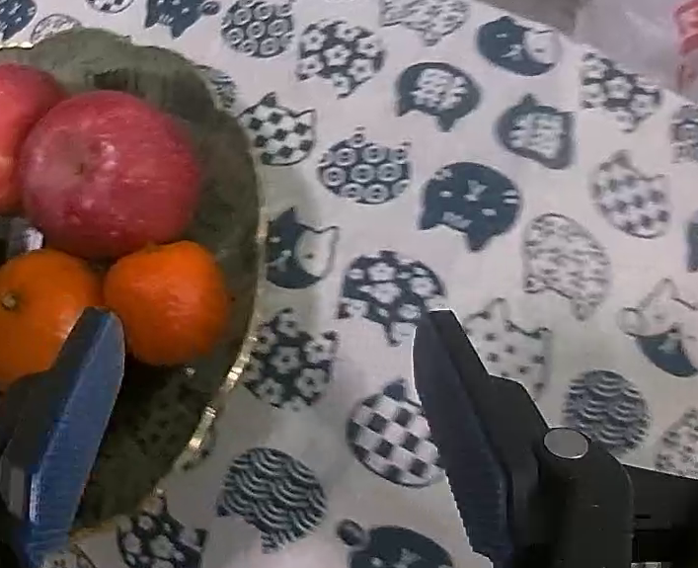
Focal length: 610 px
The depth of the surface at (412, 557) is 20.9 centimeters.
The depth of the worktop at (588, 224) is 24.1 centimeters.
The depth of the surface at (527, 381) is 22.8 centimeters.
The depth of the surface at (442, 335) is 11.4 centimeters.
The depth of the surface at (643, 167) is 24.7 centimeters.
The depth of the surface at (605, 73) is 25.2 centimeters.
